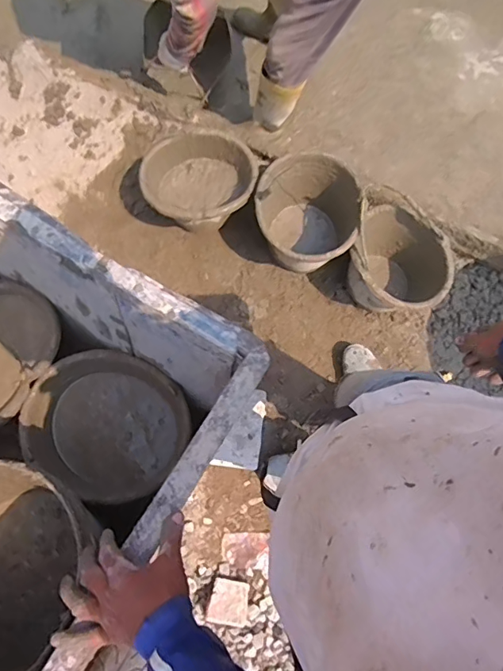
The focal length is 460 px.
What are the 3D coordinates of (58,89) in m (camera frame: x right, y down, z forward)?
(-0.592, -0.755, 1.407)

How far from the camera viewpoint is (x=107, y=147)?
1427mm

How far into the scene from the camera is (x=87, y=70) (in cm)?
138.3

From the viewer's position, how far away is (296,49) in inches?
46.03

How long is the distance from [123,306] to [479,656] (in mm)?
638

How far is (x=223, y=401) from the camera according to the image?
1.997 feet

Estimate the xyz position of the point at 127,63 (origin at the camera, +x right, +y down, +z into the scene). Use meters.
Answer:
(-0.474, -1.040, 1.752)

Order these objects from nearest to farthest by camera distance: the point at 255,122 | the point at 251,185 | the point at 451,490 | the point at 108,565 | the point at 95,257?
the point at 451,490, the point at 108,565, the point at 95,257, the point at 251,185, the point at 255,122

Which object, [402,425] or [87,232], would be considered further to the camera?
[87,232]

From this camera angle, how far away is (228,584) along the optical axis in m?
1.167

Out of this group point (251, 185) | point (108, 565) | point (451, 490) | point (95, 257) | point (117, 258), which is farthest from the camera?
point (117, 258)

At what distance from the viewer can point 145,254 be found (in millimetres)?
1375

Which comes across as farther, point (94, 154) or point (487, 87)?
point (487, 87)

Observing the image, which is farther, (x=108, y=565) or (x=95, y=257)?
(x=95, y=257)

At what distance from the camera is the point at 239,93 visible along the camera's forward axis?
5.392 feet

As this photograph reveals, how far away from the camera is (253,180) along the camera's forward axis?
4.062 feet

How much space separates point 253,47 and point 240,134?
562 millimetres

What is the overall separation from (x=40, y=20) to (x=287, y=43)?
1023 mm

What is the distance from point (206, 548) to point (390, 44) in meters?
1.815

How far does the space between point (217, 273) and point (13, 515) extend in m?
0.794

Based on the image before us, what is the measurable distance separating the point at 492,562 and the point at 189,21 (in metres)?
1.227

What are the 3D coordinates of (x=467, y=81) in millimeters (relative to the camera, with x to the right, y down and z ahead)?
(813, -956, 1725)

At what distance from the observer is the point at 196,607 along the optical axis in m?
1.161
